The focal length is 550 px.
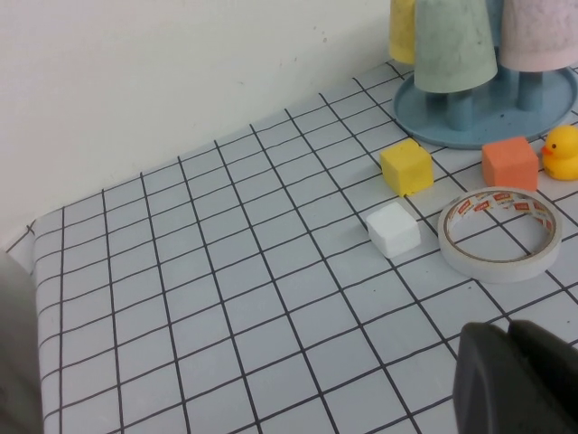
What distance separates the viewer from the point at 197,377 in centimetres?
42.3

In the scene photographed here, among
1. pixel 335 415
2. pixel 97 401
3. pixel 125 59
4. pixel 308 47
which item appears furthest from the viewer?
pixel 308 47

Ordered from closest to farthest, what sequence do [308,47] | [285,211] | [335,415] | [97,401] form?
[335,415]
[97,401]
[285,211]
[308,47]

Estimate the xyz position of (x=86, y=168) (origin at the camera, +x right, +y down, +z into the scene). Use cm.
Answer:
(-23.5, -6.1, 63.5)

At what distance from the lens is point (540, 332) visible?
10.6 cm

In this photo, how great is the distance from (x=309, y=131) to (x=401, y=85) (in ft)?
0.391

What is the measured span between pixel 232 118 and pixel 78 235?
0.223m

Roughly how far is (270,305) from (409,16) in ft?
1.006

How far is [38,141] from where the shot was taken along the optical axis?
599mm

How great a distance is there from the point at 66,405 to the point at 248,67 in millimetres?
403

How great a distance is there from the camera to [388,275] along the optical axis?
448 millimetres

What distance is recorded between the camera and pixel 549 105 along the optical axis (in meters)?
0.554

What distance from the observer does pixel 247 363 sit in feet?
1.380

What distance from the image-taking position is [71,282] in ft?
1.783

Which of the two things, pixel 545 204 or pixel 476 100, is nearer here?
pixel 545 204

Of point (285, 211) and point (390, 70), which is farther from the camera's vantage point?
point (390, 70)

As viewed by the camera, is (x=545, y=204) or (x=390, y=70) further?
(x=390, y=70)

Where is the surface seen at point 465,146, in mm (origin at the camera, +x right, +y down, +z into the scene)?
(170, -74, 537)

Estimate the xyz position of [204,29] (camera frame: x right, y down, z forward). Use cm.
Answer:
(-9.3, -20.8, 59.6)

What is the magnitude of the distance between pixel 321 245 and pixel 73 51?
1.057 feet

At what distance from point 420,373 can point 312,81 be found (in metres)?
0.413

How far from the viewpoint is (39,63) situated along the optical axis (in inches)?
21.89

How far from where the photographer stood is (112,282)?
529mm
